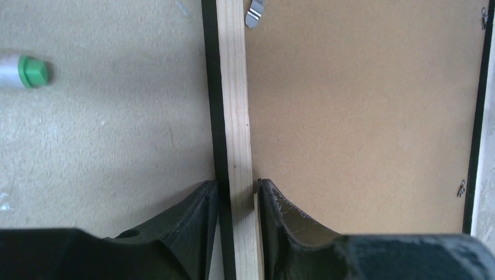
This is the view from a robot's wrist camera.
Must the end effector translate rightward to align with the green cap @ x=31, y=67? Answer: no
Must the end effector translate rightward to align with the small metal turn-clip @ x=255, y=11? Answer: yes
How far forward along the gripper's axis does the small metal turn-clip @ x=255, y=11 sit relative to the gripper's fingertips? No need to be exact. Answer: 8 cm
